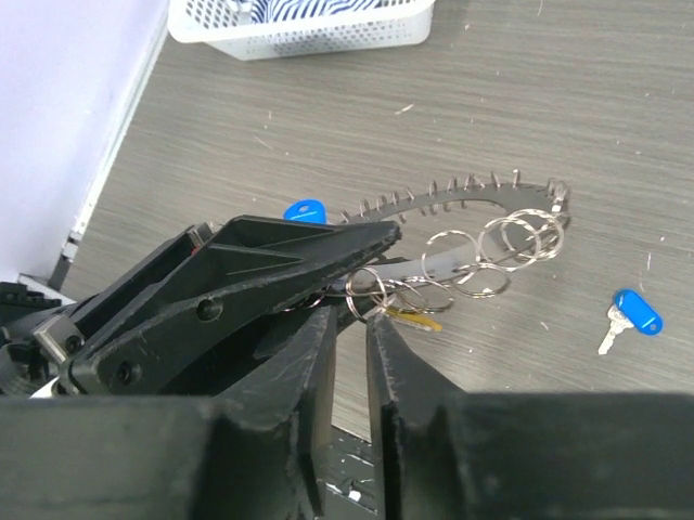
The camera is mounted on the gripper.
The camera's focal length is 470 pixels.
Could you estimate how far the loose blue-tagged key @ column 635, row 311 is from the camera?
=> Looks like 428 mm.
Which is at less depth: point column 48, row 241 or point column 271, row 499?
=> Point column 271, row 499, I think.
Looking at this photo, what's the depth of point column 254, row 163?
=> Around 628 mm.
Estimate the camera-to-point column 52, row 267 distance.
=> Close to 748 mm.
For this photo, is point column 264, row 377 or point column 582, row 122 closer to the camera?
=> point column 264, row 377
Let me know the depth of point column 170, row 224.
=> 657 mm or so.
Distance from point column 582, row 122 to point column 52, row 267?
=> I'd say 776 mm.
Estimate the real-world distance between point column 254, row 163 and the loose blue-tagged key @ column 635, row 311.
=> About 475 mm apart.
